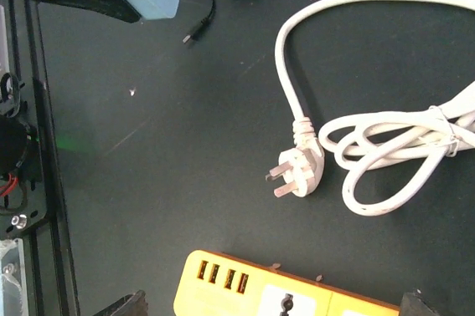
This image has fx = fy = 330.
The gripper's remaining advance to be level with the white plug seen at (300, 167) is 0.132 meters.
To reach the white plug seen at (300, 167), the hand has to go right.
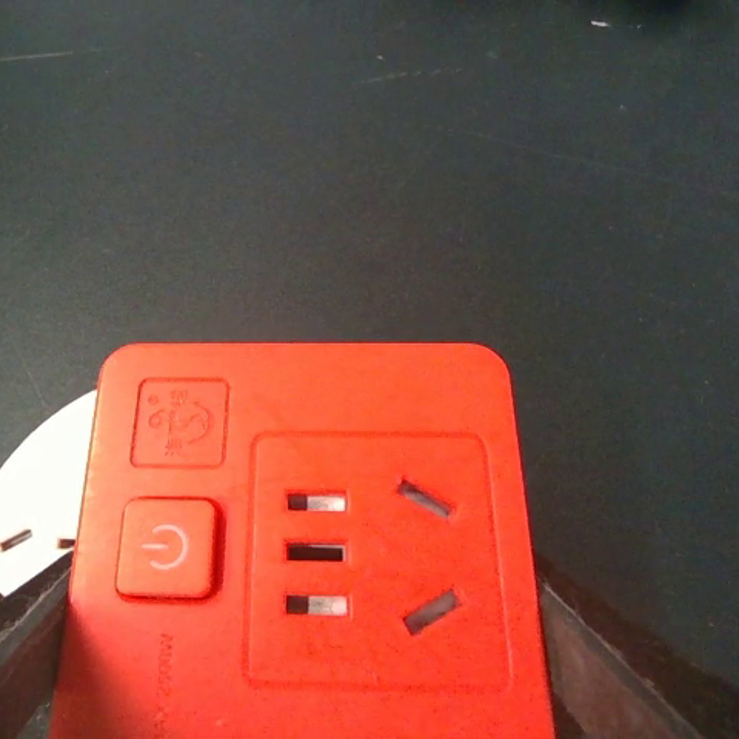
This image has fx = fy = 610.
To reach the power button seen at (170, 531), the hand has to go left.
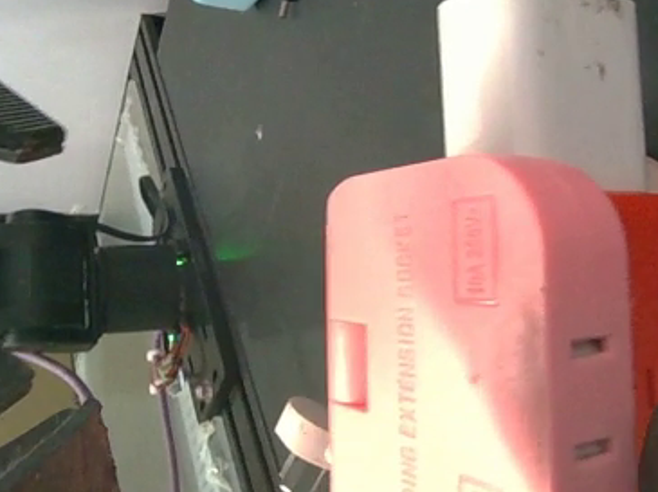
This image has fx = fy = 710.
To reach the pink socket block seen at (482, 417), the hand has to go right.
